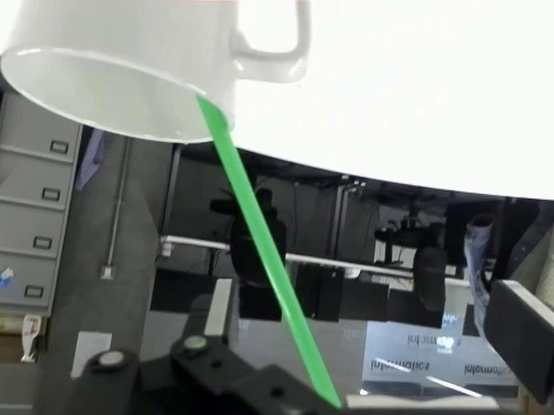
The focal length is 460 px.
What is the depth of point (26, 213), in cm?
280.3
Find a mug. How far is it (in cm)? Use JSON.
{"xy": [129, 41], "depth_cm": 14.8}
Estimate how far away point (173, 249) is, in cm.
356.7
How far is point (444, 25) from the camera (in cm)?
27.8
